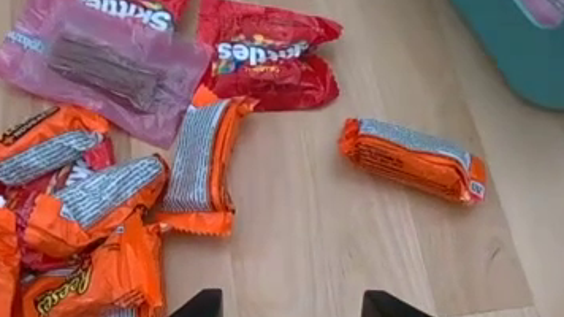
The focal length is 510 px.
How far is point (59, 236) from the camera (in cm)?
21.9
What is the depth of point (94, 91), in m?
0.28
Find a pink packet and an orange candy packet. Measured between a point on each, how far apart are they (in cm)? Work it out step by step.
Pink packet: at (140, 94), depth ~ 27.6 cm
Orange candy packet: at (197, 206), depth ~ 24.1 cm
Gap across the image ~ 7.1 cm
Depth gap = 27.6 - 24.1 = 3.5 cm
Total distance = sqrt(gap across the image**2 + depth gap**2) = sqrt(7.1**2 + 3.5**2) = 7.9 cm
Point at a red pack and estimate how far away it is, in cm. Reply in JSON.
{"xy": [263, 38], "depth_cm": 28.3}
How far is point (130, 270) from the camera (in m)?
0.22
